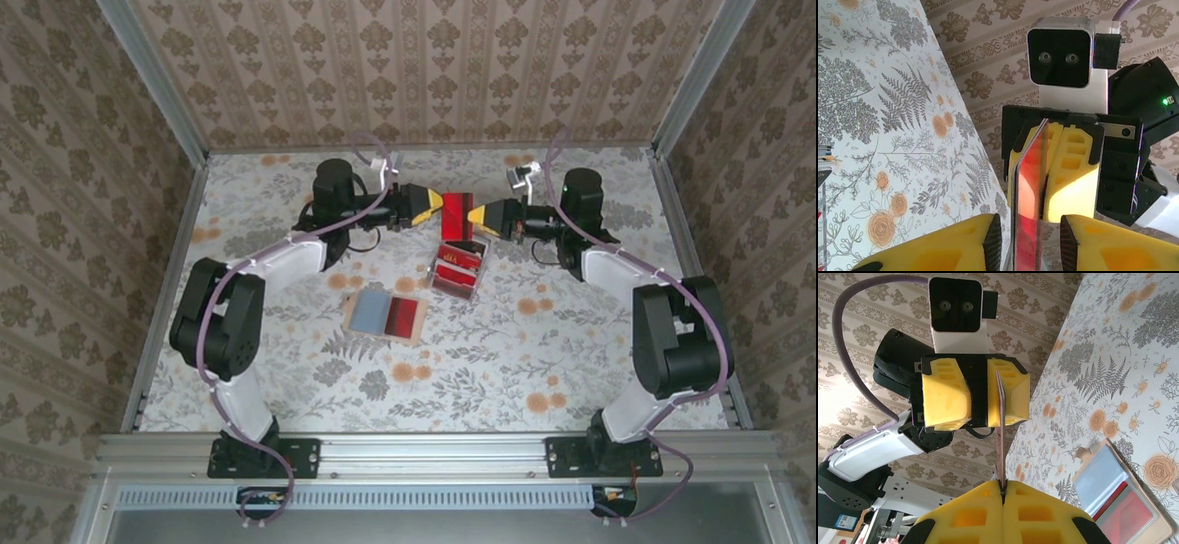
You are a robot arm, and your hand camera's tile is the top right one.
> Is the red credit card at (1025, 241) less than 10 cm from the gripper's fingertips?
A. Yes B. No
A
